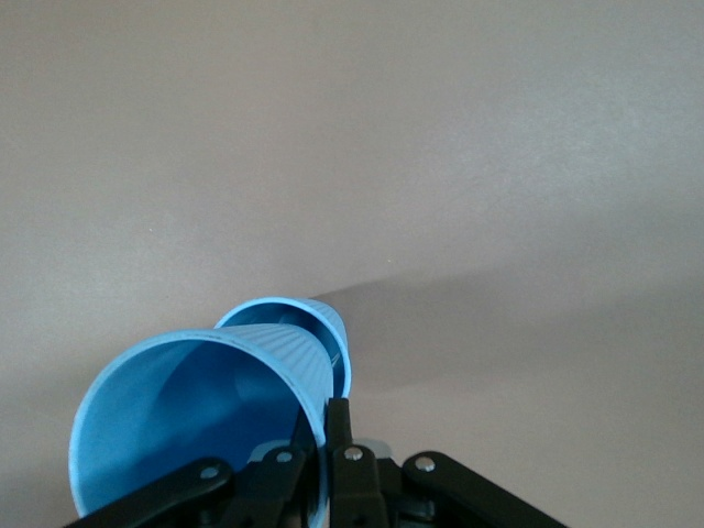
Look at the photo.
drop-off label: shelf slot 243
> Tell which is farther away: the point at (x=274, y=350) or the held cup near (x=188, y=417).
held cup near (x=188, y=417)
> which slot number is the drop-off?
slot 243
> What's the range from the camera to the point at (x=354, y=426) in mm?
332
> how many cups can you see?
there are two cups.
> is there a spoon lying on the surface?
no, there's no spoon in view.
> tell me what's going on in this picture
a black gripper is holding a light blue cup by its rim, and another blue cup sits right behind it. they're over a plain greyish-beige surface with a soft shadow stretching off to the right. nothing else is around.
